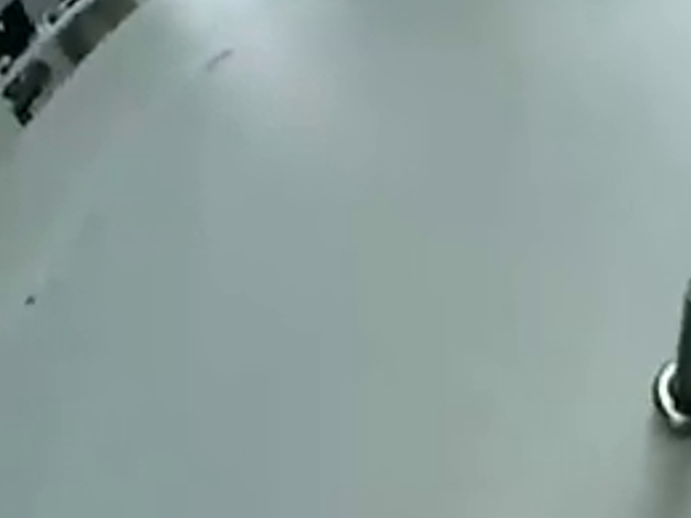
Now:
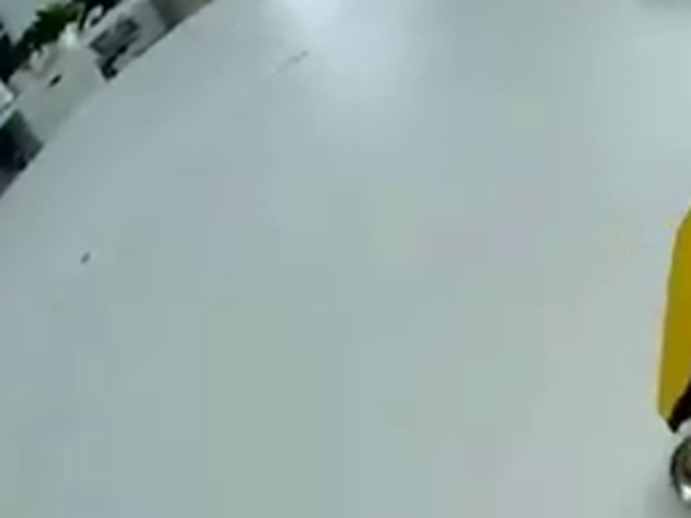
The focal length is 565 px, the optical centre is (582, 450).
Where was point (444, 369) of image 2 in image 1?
[418, 346]
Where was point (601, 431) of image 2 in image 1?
[595, 385]
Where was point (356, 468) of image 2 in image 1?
[341, 464]
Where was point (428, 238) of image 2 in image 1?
[380, 215]
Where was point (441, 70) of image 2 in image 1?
[368, 48]
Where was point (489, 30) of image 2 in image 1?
[412, 2]
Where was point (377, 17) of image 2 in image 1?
[294, 7]
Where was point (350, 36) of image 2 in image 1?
[269, 29]
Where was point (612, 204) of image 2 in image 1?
[568, 154]
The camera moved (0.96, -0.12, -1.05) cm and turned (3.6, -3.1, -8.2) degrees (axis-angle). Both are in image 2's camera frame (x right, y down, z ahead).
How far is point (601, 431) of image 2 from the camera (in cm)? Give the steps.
Match in image 1: (595, 385)
Lens distortion: small
Without the rotation = (595, 385) rotated by (-3.6, 3.1, 8.2) degrees = (632, 425)
Parallax in x = 632 − 601 = 31 px
Pixels from centre = 632 − 582 = 50 px
Depth = (focal length × move right − pixels from centre × move ahead) ÷ parallax = (565 × 0.96 − 50 × (-1.05)) ÷ 31 = (542.4 − (-52.5)) ÷ 31 = 594.9 ÷ 31 = 19.2 cm
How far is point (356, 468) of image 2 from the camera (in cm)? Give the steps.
Match in image 1: (341, 464)
Lens distortion: too large to triangulate
Estimated depth ≈ 19.7 cm
